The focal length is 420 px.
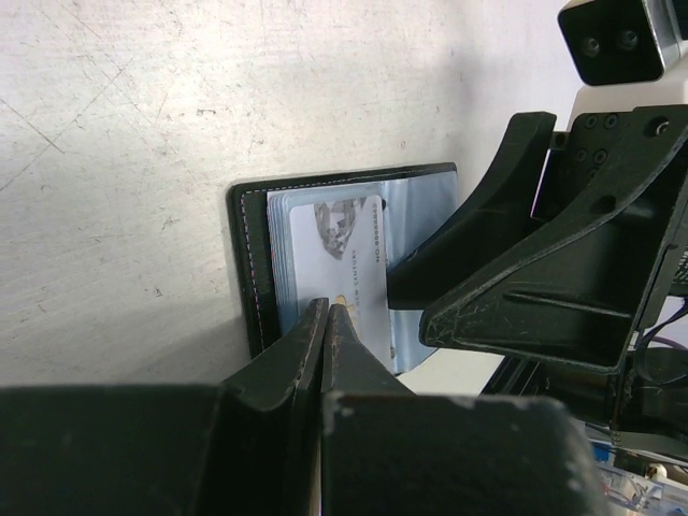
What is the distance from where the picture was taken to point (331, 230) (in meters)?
0.159

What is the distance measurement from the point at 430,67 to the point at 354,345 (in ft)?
0.596

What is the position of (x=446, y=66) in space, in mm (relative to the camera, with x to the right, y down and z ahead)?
(60, -112, 240)

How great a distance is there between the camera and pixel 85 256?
0.340ft

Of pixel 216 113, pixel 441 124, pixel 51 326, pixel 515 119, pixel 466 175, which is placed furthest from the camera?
pixel 466 175

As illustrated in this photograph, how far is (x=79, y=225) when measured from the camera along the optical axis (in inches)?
4.01

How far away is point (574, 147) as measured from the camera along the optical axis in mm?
196

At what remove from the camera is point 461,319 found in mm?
156

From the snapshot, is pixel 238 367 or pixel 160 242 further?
pixel 238 367

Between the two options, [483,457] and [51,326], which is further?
[51,326]

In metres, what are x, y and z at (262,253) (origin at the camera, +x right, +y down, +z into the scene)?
(-0.026, -0.003, 0.142)

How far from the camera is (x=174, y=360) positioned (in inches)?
4.87

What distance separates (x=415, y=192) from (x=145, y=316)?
0.138 m

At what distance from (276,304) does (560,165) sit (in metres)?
0.152

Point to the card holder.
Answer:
(246, 259)

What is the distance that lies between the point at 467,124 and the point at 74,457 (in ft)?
0.899

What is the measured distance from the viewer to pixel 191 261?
0.126 meters

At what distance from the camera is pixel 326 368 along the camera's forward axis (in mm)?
88
